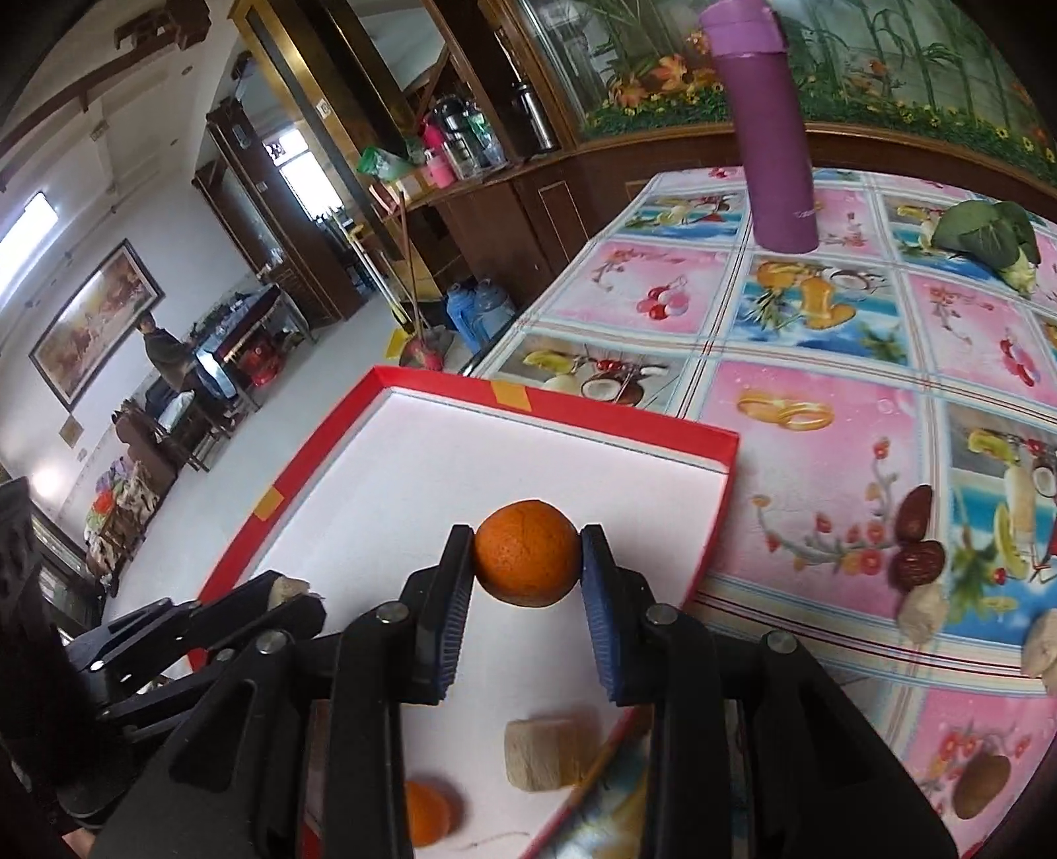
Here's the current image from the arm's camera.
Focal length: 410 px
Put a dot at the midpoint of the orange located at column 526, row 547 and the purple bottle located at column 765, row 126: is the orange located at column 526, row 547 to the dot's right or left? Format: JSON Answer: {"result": "left"}
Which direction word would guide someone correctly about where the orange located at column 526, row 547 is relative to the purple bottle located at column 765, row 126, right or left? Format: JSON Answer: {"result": "left"}
